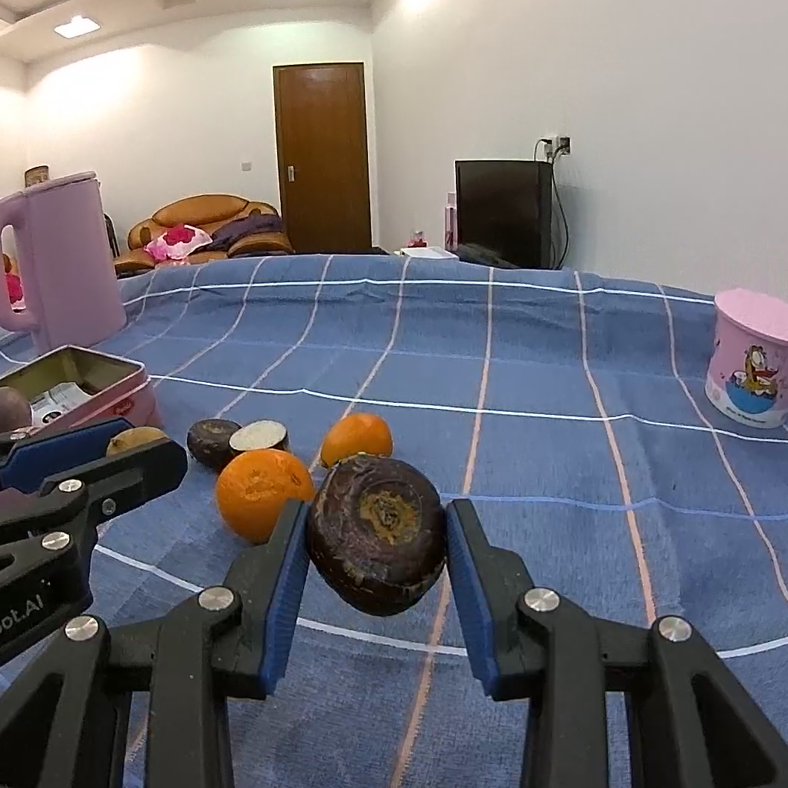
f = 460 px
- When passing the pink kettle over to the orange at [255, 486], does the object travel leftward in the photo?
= no
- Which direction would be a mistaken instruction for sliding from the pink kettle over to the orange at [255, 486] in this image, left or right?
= left
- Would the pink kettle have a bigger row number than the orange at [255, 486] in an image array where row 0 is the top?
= no
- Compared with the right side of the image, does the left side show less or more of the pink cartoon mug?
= less
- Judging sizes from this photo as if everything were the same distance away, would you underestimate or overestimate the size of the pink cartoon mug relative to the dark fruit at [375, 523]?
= underestimate
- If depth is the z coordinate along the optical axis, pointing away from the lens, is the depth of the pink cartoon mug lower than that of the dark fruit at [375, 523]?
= no
